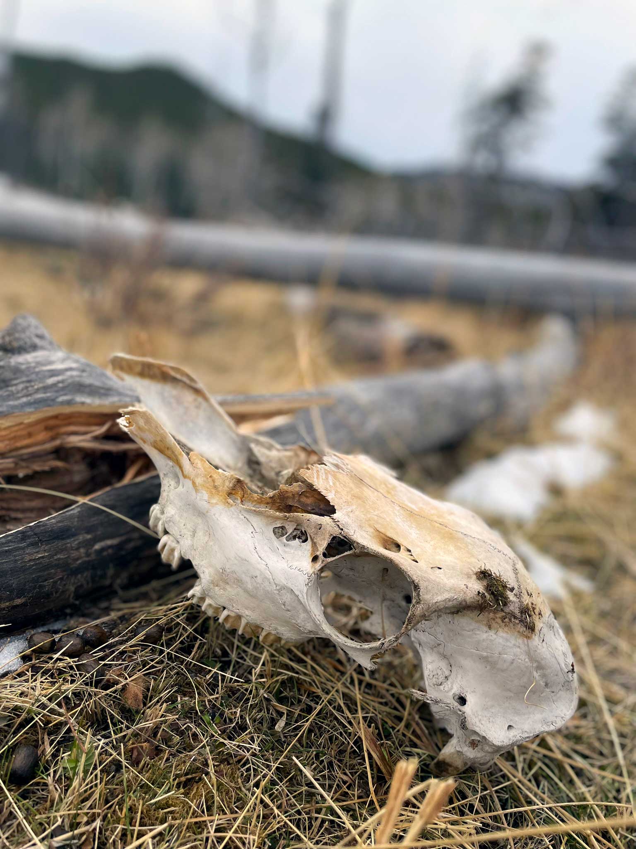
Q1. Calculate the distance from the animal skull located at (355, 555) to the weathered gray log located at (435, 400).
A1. 48cm

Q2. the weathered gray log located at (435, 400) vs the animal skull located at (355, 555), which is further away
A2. The weathered gray log

